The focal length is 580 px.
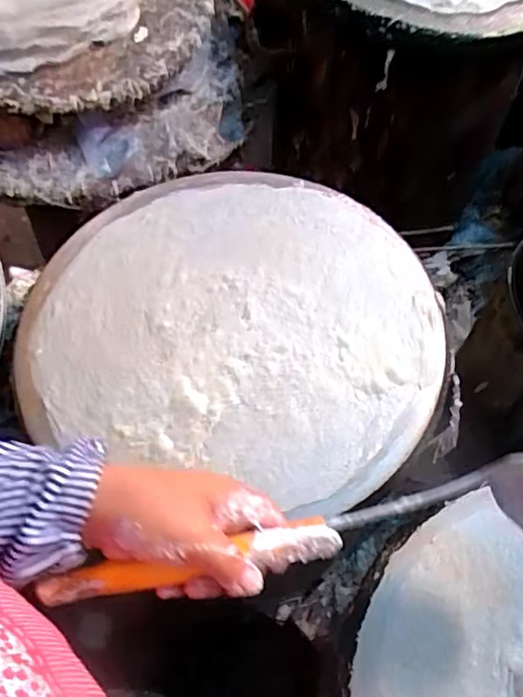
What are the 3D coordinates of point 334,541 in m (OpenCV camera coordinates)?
(0.045, 0.120, 0.335)

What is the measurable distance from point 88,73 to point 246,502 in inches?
24.80

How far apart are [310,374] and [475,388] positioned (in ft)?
1.229

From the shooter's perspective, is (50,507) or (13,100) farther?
(13,100)

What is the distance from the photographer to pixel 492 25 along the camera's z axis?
2.420 ft

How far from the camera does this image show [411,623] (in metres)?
0.400

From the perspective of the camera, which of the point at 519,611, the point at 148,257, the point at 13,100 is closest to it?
the point at 519,611

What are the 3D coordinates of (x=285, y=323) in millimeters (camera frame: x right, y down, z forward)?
(23, -17, 516)

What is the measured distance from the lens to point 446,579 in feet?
1.362

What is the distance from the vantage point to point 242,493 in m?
0.338

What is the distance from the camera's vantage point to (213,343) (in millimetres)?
513

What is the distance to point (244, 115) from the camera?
0.923 meters

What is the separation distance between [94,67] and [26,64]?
78 millimetres

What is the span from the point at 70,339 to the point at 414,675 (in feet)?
1.314

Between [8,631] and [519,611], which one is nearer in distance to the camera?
[8,631]

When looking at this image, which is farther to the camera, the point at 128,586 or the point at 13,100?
the point at 13,100

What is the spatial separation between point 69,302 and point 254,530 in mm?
311

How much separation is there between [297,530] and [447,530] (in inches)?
6.64

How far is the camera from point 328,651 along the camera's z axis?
0.748 meters

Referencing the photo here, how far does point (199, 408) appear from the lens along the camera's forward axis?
1.577 feet

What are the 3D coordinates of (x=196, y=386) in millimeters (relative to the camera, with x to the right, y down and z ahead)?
(-53, 37, 495)

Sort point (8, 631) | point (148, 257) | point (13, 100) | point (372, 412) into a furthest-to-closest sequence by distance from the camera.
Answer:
1. point (13, 100)
2. point (148, 257)
3. point (372, 412)
4. point (8, 631)

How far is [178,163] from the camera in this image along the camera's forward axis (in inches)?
32.01
